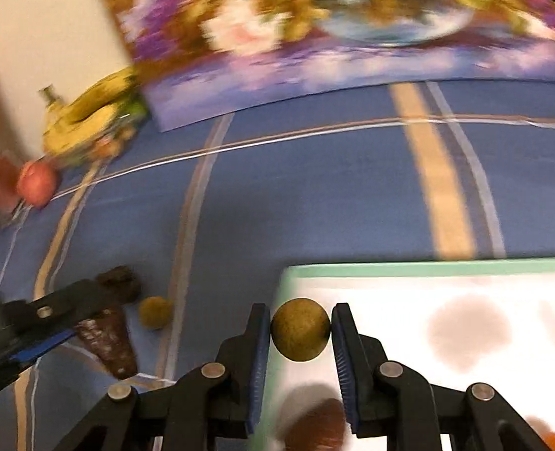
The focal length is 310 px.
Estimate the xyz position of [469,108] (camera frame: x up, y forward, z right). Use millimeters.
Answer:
(115, 238, 182)

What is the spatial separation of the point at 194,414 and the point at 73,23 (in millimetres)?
514

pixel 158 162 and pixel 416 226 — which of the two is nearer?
pixel 416 226

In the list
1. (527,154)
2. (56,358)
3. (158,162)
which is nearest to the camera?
(527,154)

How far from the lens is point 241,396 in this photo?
66 mm

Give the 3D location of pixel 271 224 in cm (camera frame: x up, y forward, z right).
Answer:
(0.1, 23.4, -0.4)

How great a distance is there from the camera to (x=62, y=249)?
0.32m

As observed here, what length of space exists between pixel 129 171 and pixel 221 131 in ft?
0.42

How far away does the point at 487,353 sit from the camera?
0.14 metres

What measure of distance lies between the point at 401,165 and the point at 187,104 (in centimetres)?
26.1

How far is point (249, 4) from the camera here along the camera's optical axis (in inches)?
9.91

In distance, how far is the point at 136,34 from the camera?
0.921 ft

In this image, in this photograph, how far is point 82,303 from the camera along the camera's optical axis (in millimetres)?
111

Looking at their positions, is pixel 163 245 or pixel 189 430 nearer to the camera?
pixel 189 430

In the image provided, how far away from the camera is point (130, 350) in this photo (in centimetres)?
12.6

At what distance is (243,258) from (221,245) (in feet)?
0.08

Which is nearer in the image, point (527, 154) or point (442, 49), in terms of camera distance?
point (527, 154)

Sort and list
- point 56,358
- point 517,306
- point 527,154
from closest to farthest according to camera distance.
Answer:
point 517,306, point 527,154, point 56,358

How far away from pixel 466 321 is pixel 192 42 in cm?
35.9

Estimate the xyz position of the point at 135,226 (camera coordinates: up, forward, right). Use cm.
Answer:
(-0.1, 28.8, -14.4)

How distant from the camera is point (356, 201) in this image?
219 mm

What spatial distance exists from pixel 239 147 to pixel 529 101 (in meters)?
0.32

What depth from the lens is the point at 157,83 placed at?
326 millimetres
